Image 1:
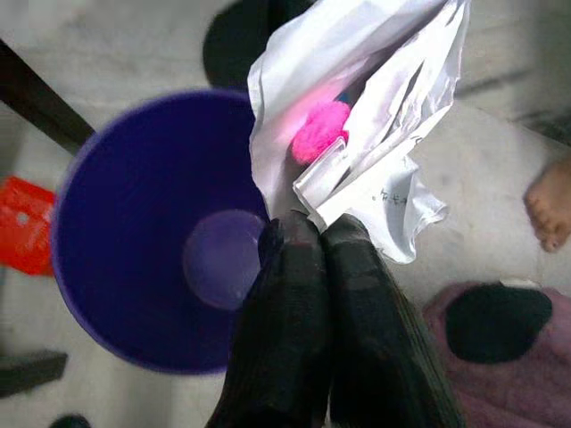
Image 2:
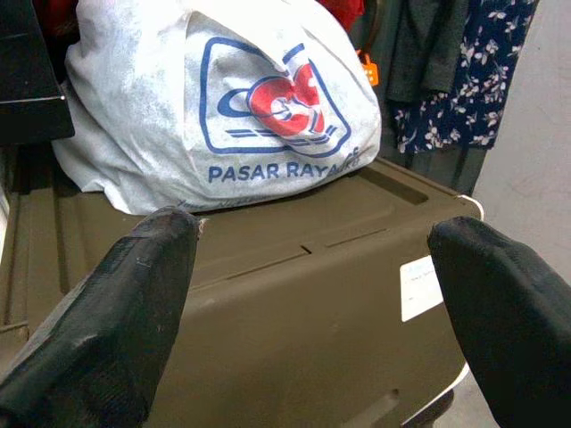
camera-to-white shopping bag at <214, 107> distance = 0.310 m.
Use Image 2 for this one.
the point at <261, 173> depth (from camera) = 0.336 m.
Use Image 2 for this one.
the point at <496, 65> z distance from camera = 0.978 m.
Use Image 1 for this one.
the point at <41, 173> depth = 0.621 m.
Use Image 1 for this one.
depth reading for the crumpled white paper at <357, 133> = 0.107 m.
